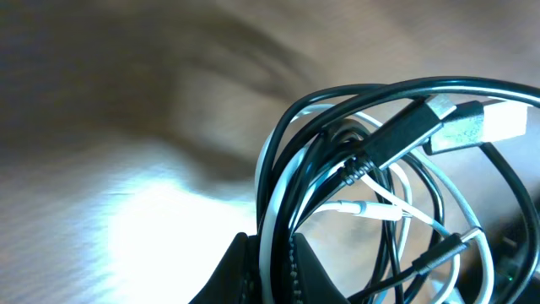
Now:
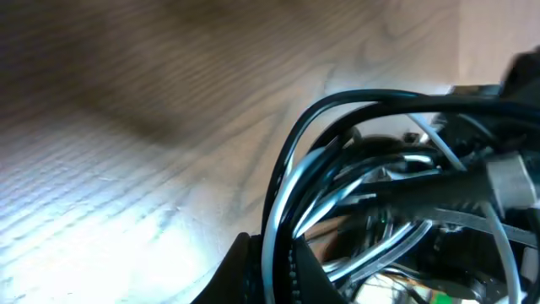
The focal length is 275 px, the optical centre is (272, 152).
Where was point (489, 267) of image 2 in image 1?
out of view
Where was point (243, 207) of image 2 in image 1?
[360, 230]
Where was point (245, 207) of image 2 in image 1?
[362, 230]
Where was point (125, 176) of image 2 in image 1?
hidden
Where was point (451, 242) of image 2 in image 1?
out of view
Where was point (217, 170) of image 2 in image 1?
[344, 190]
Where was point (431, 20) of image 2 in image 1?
out of view
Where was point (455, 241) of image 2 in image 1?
out of view
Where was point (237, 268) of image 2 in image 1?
on the gripper
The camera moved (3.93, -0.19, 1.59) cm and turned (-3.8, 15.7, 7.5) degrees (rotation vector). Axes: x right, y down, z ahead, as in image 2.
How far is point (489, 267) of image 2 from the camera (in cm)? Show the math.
Match in image 1: out of view, so can't triangulate
Depth: about 25.9 cm
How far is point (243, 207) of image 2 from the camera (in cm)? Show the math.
Match in image 1: (360, 230)
Lens distortion: small
Corrected for the turn = (360, 230) rotated by (3.8, -15.7, -7.5) degrees = (289, 201)
Parallax in x = 289 - 243 = 46 px
Pixels from centre = 289 - 272 = 17 px
Depth = (focal length * move right - pixels from centre * move ahead) / parallax = (275 * 3.93 - 17 * 1.59) / 46 = (1080.75 - 27.03) / 46 = 1053.72 / 46 = 22.9 cm
